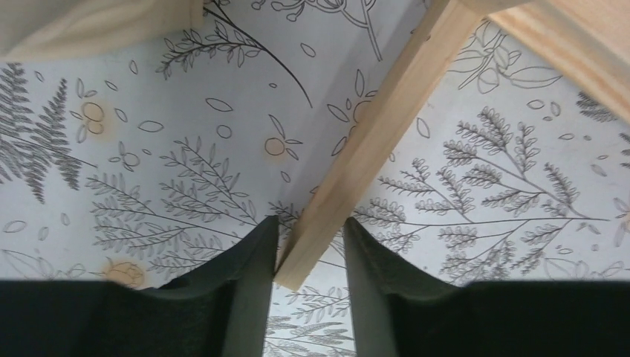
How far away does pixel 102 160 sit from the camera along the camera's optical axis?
142 mm

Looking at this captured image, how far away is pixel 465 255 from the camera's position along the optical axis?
0.519 ft

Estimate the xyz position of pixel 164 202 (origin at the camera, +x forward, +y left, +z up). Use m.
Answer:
(0.149, 0.071, -0.010)

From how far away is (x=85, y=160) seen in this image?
14.2 cm

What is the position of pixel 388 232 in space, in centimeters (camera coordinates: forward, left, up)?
(15.4, -3.5, -2.4)

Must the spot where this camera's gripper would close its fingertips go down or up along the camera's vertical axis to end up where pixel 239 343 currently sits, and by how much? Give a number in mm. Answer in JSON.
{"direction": "down", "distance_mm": 18}

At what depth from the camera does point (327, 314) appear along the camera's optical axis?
172 mm

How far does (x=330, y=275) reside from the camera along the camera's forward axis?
163mm

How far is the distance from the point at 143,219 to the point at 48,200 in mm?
45

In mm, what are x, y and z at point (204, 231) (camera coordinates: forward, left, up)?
(155, 54, -24)

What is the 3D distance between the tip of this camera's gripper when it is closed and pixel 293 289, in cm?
3.4

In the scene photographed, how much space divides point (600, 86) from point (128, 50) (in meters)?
0.19

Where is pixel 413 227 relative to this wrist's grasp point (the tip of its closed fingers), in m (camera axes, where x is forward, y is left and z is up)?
(0.004, -0.049, -0.003)

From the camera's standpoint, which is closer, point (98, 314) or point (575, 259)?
point (98, 314)

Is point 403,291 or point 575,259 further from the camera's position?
point 575,259

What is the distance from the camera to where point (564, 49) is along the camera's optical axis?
0.406 ft

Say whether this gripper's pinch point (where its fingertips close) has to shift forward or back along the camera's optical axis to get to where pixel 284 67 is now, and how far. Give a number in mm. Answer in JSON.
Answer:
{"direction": "back", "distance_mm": 22}

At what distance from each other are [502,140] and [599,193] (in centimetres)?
5.6

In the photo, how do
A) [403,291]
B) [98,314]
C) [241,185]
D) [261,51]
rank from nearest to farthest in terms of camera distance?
[98,314] < [403,291] < [261,51] < [241,185]

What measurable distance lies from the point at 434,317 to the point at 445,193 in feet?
0.36

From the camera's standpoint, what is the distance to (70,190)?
14.8cm

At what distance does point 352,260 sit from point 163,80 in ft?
0.34

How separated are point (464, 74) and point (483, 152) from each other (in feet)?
0.12

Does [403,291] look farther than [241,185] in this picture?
No

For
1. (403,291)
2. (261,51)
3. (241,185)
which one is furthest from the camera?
(241,185)

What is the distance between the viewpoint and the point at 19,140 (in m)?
0.14

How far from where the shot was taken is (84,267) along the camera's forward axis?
0.534 feet
